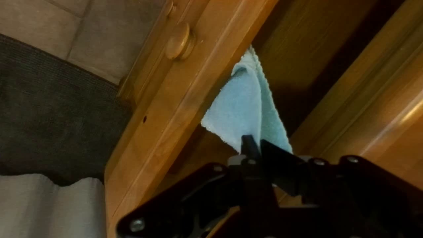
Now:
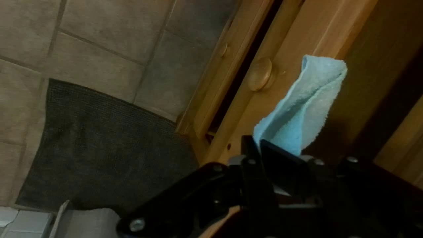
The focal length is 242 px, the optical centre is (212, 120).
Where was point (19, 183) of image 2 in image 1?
out of view
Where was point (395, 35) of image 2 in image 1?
[332, 15]
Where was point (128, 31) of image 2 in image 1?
out of view
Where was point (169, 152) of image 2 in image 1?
[111, 117]
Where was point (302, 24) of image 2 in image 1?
out of view
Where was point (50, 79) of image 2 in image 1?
out of view
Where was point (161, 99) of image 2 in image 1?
[101, 58]
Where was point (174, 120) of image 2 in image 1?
[117, 83]
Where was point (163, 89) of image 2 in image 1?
[103, 47]
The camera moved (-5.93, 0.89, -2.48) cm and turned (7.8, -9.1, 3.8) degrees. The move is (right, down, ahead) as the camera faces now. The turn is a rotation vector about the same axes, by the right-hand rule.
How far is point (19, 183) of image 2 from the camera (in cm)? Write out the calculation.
Same point in image 1: out of view, so can't triangulate
Estimated depth: about 96.5 cm
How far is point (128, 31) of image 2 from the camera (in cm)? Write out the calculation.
Same point in image 1: out of view, so can't triangulate
Estimated depth: about 84.3 cm
